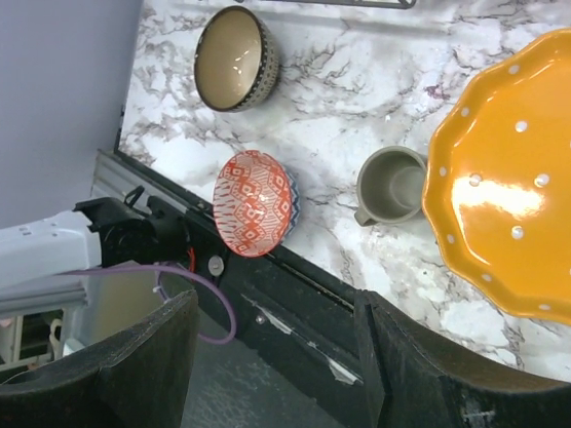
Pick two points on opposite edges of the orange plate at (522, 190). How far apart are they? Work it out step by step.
Physical size ≈ 18.3 cm
Edge pixels: (521, 51), (521, 315)
Apparent size = 315 - 51 = 264 px
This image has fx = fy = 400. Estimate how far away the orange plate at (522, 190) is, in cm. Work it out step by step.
Depth = focal length × physical size / apparent size = 400 × 18.3 / 264 = 27.7 cm
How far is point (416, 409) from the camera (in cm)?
8.3
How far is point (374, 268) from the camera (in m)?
0.42
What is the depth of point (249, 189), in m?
0.49
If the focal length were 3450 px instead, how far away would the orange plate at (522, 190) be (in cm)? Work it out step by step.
Depth = focal length × physical size / apparent size = 3450 × 18.3 / 264 = 239.1 cm
